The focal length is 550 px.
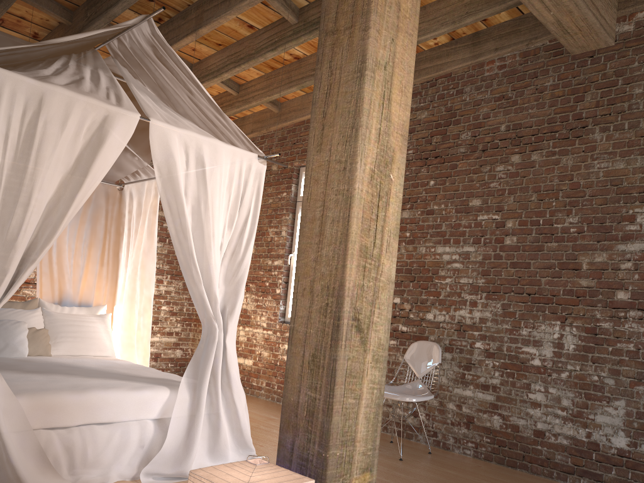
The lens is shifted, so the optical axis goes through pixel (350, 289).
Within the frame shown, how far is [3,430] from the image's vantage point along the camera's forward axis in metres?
2.67

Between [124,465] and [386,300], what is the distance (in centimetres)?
206

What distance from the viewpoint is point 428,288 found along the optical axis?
4930mm

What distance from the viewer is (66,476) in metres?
3.00

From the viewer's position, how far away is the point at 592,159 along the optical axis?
4049 millimetres

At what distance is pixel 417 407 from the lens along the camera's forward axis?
14.8 feet

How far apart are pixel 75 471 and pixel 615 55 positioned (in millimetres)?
4456

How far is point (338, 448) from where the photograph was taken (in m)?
2.01

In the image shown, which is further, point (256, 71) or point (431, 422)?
point (256, 71)

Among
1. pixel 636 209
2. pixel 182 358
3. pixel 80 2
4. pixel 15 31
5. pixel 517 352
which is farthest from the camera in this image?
pixel 182 358

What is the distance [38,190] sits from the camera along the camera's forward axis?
277 centimetres

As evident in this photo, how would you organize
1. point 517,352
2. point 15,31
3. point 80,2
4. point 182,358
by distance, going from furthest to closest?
point 182,358 → point 15,31 → point 80,2 → point 517,352

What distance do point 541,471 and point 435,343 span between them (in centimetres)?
126

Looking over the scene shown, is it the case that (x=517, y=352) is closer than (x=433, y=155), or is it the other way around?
(x=517, y=352)

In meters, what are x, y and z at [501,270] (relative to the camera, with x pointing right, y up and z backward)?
(1.22, 0.16, -4.47)

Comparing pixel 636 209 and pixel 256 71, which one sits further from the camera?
pixel 256 71

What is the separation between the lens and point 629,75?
3.94m

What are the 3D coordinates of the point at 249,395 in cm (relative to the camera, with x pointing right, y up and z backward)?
(-117, -124, -650)

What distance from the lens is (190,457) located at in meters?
3.32

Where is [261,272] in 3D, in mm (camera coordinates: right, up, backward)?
(-1045, 199, -6555)

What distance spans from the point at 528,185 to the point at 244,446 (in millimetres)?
2893

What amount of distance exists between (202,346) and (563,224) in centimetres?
276

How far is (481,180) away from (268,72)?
2.60 meters
